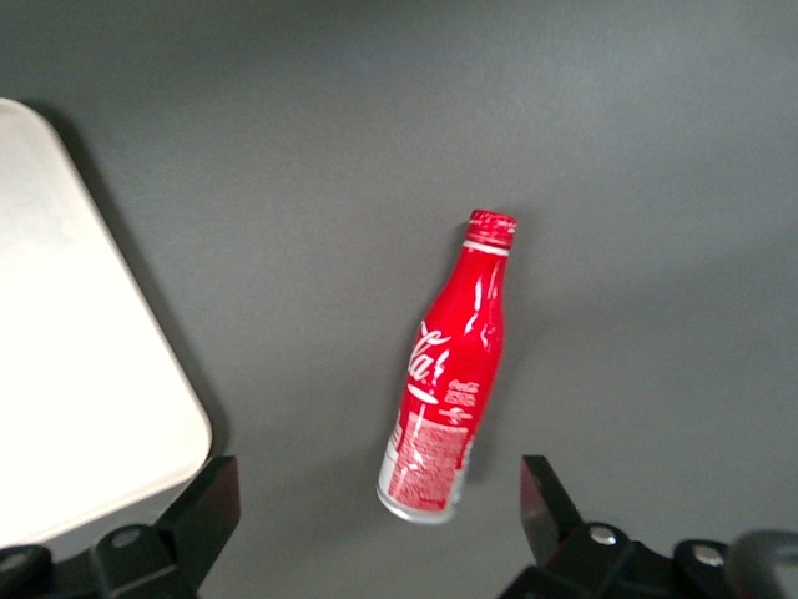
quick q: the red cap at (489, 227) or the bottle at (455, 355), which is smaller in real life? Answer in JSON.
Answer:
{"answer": "red cap"}
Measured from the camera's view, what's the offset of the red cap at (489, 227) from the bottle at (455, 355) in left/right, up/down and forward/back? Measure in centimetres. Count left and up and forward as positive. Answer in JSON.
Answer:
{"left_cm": -1.9, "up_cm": 7.1, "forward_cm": 0.2}
